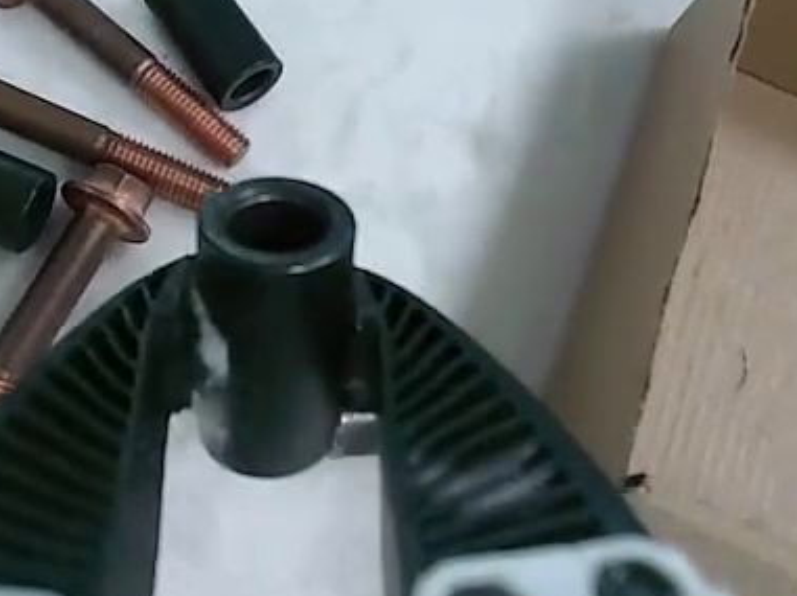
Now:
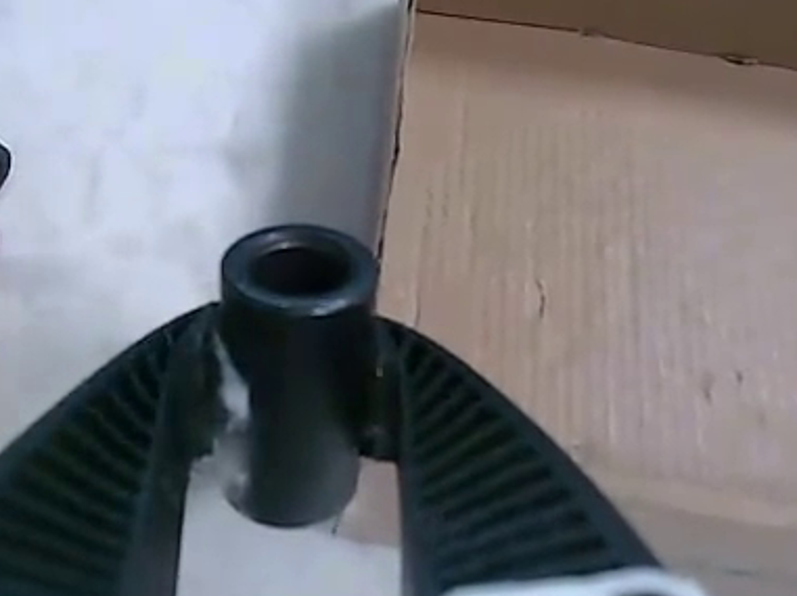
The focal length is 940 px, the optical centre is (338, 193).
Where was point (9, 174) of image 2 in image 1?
[271, 89]
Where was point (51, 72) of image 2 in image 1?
[325, 3]
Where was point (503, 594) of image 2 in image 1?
on the gripper
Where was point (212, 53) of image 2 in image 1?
[479, 31]
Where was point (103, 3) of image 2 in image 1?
out of view
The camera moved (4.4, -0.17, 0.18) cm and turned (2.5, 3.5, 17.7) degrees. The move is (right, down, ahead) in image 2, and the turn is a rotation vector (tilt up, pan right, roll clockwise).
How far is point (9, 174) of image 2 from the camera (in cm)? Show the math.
In image 1: (271, 89)
Lens distortion: small
Corrected for the turn = (271, 89) rotated by (-2.5, -3.5, -17.7) degrees = (192, 163)
Disparity in x = 192 - 9 = 183 px
Pixels from centre = 192 - 338 = -146 px
Depth = (focal length * move right - pixels from centre * move ahead) / disparity = (940 * 4.4 - (-146) * 0.18) / 183 = (4136 - (-26.28)) / 183 = 4162.28 / 183 = 22.7 cm
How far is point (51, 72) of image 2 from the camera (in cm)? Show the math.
In image 1: (325, 3)
Lens distortion: small
Corrected for the turn = (325, 3) rotated by (-2.5, -3.5, -17.7) degrees = (218, 66)
Disparity in x = 218 - 51 = 167 px
Pixels from centre = 218 - 338 = -120 px
Depth = (focal length * move right - pixels from centre * move ahead) / disparity = (940 * 4.4 - (-120) * 0.18) / 167 = (4136 - (-21.6)) / 167 = 4157.6 / 167 = 24.9 cm
